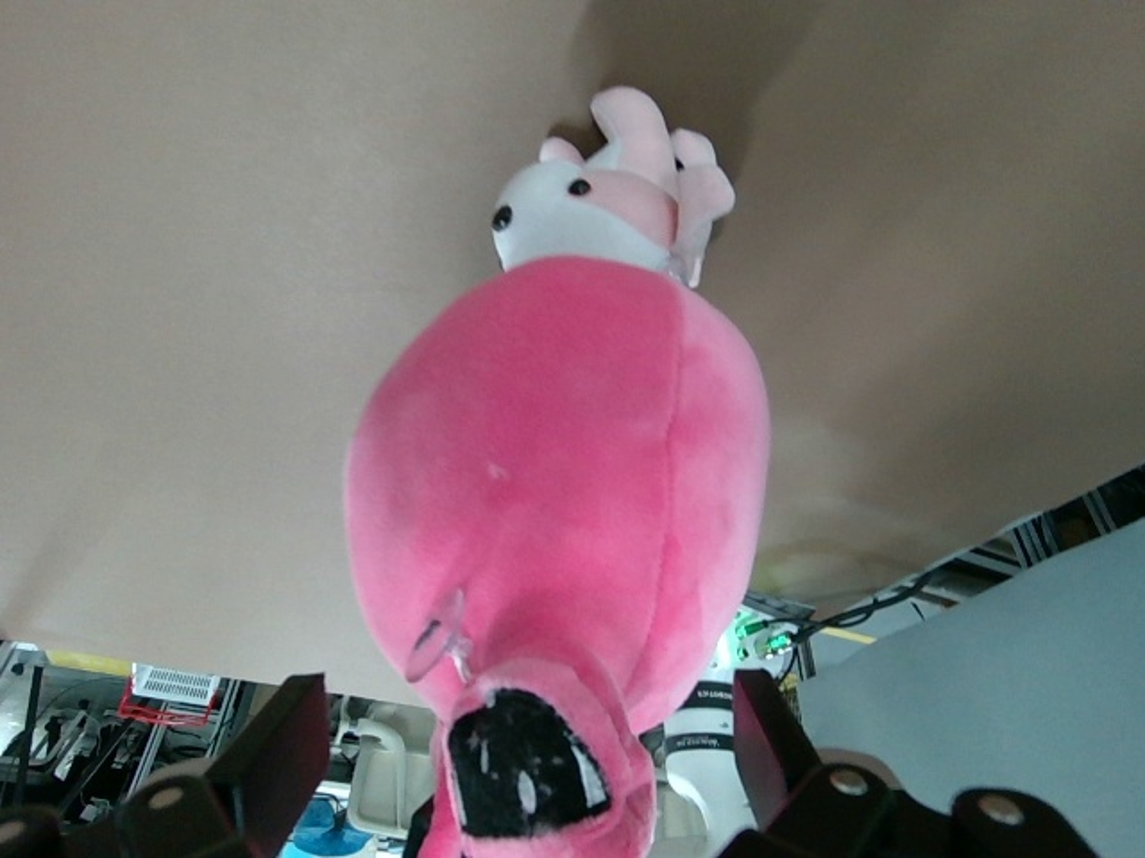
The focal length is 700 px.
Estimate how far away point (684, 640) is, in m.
0.201
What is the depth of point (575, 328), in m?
0.226
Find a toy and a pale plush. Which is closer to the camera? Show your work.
Toy: pixel (555, 465), depth ≈ 20.2 cm
Pale plush: pixel (603, 195), depth ≈ 34.8 cm
Compare the depths: 20.2 < 34.8
Closer: toy
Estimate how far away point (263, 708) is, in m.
0.132
